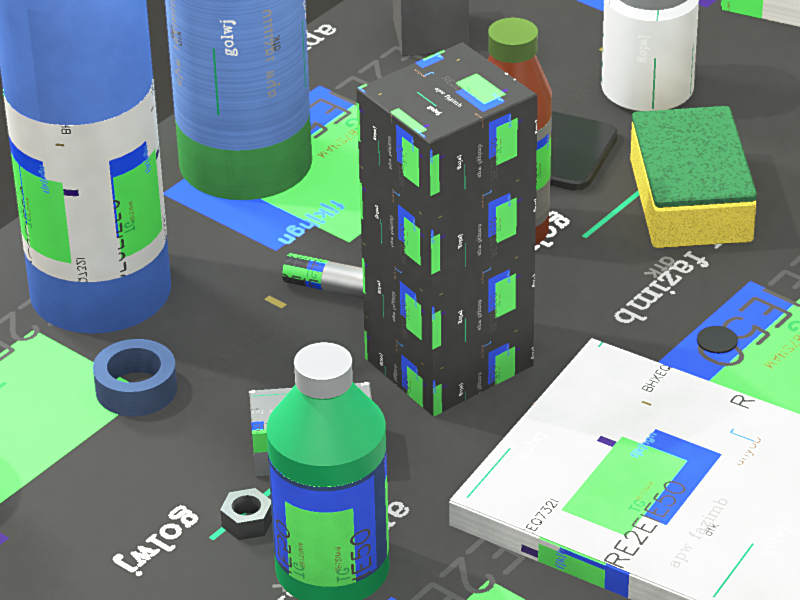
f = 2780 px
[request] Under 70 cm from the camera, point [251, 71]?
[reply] no
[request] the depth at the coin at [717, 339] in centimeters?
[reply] about 168 cm
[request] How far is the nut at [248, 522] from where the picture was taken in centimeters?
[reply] about 154 cm
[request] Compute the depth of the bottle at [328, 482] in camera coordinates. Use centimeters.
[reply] about 145 cm
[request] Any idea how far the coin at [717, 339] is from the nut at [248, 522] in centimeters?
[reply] about 32 cm
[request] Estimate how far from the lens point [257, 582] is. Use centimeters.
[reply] about 152 cm
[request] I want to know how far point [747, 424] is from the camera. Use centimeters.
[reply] about 159 cm
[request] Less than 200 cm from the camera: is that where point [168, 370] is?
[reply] yes
